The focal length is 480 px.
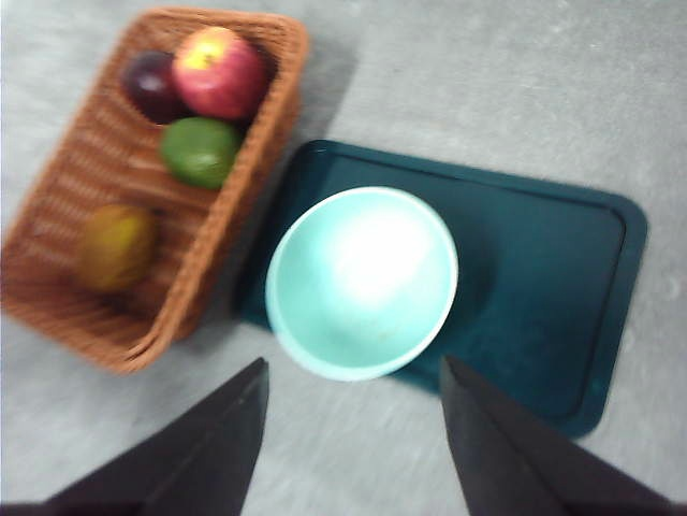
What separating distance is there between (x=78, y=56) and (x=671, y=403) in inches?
25.35

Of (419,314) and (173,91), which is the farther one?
(173,91)

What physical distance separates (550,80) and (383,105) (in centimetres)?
13.0

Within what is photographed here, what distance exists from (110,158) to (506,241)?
1.151ft

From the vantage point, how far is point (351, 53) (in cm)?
43.6

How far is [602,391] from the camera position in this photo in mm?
289

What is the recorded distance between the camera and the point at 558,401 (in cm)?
29.5

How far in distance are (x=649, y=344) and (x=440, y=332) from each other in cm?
12.5

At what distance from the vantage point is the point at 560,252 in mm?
323

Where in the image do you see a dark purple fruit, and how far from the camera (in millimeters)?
(151, 87), 390 millimeters

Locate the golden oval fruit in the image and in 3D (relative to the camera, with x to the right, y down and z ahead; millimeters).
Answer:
(116, 247), at (-177, -7, 366)

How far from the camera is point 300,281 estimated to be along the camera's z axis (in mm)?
328

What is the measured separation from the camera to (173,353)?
15.23 inches

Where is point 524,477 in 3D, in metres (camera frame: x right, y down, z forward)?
(0.027, 0.034, 0.075)

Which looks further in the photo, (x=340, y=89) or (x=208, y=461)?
(x=340, y=89)

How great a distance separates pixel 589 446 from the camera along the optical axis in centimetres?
28.6

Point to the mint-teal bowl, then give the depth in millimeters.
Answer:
(362, 282), 351 millimeters

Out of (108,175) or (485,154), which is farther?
(108,175)

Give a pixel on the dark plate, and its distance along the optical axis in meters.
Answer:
(558, 291), 0.316 meters

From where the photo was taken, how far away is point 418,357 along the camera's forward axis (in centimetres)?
32.9

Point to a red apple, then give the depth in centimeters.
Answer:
(220, 70), 36.5 centimeters

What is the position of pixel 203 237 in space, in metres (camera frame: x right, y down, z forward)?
(-0.104, -0.014, 0.340)

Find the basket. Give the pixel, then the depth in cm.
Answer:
[75, 291], 41.8 cm
